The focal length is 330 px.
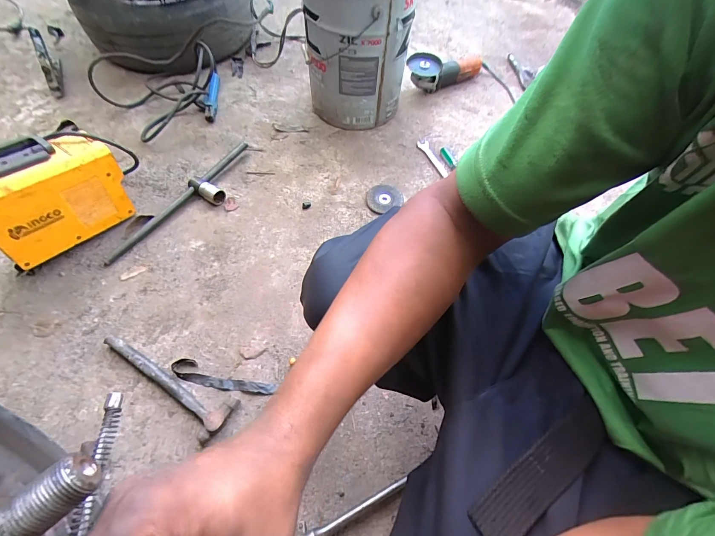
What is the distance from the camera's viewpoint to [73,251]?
0.754m

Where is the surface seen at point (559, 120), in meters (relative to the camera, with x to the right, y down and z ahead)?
(0.120, -0.088, 0.197)

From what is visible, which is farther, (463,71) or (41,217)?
(463,71)

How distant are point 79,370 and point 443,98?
118.9cm

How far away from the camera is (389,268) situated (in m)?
0.249

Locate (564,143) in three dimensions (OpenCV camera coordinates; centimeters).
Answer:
(12.2, -7.4, 19.6)

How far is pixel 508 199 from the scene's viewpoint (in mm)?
227

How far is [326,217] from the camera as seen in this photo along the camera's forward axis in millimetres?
851

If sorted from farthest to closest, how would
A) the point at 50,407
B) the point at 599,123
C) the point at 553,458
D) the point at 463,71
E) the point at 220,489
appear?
the point at 463,71
the point at 50,407
the point at 553,458
the point at 599,123
the point at 220,489

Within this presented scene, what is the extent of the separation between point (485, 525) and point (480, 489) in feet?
0.082

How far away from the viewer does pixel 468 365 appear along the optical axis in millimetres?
332

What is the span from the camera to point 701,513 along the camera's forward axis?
205 millimetres

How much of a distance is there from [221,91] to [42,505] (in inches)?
48.42

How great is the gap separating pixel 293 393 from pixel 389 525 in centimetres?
48.6

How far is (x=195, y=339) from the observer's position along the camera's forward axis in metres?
0.671

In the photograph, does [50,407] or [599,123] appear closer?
[599,123]

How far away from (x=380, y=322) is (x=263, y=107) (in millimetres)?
1028

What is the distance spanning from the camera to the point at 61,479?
0.130m

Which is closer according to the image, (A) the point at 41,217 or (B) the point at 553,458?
(B) the point at 553,458

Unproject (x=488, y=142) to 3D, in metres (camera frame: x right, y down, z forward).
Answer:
(0.094, -0.090, 0.238)

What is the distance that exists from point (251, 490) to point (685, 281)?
27.5 cm

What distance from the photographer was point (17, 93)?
100.9 centimetres

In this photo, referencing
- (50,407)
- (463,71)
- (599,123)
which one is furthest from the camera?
(463,71)
